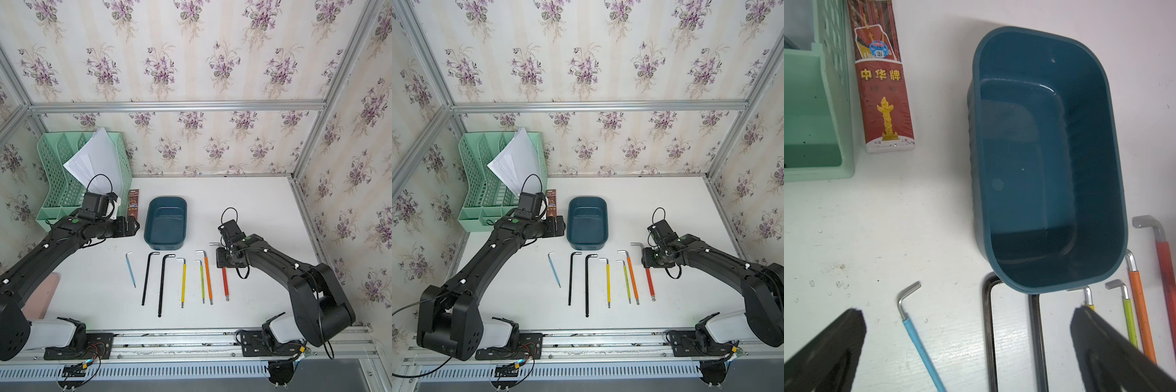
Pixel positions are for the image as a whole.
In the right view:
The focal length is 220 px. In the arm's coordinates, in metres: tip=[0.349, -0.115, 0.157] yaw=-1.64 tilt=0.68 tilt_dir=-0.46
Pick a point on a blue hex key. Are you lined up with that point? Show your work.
Blue hex key: at (916, 343)
Spot straight below the gripper: (927, 265)
Gap right in the picture ≈ -0.009 m
Gap up in the picture ≈ -0.071 m
Picture right, in the arm's axes = (cos(yaw), sin(yaw)) = (cos(-1.64), sin(-1.64)) = (-0.069, -0.998)
Picture up, in the arm's axes = (-sin(yaw), cos(yaw)) = (0.998, -0.069)
Move = gap right × picture right + gap up × picture up = -0.009 × (-0.069, -0.998) + (-0.071) × (0.998, -0.069) = (-0.070, 0.014) m
New position = tip + move = (0.349, -0.115) + (-0.070, 0.014) = (0.279, -0.101) m
Distance to move = √((-0.070)² + 0.014²) = 0.071 m
Lined up (within 0.02 m)? 0.071 ≥ 0.02, so no
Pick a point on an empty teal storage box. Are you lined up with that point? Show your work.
Empty teal storage box: at (1046, 152)
Spot straight below the gripper: (927, 265)
Gap right in the picture ≈ 0.152 m
Gap up in the picture ≈ 0.129 m
Picture right, in the arm's axes = (cos(yaw), sin(yaw)) = (cos(-1.64), sin(-1.64)) = (-0.069, -0.998)
Picture up, in the arm's axes = (-sin(yaw), cos(yaw)) = (0.998, -0.069)
Move = gap right × picture right + gap up × picture up = 0.152 × (-0.069, -0.998) + 0.129 × (0.998, -0.069) = (0.118, -0.161) m
New position = tip + move = (0.349, -0.115) + (0.118, -0.161) = (0.467, -0.276) m
Distance to move = √(0.118² + (-0.161)²) = 0.200 m
Lined up (within 0.02 m)? 0.200 ≥ 0.02, so no
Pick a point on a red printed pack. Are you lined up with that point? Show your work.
Red printed pack: at (885, 102)
Spot straight below the gripper: (927, 265)
Gap right in the picture ≈ -0.050 m
Gap up in the picture ≈ 0.157 m
Picture right, in the arm's axes = (cos(yaw), sin(yaw)) = (cos(-1.64), sin(-1.64)) = (-0.069, -0.998)
Picture up, in the arm's axes = (-sin(yaw), cos(yaw)) = (0.998, -0.069)
Move = gap right × picture right + gap up × picture up = -0.050 × (-0.069, -0.998) + 0.157 × (0.998, -0.069) = (0.160, 0.039) m
New position = tip + move = (0.349, -0.115) + (0.160, 0.039) = (0.509, -0.076) m
Distance to move = √(0.160² + 0.039²) = 0.165 m
Lined up (within 0.02 m)? 0.165 ≥ 0.02, so no
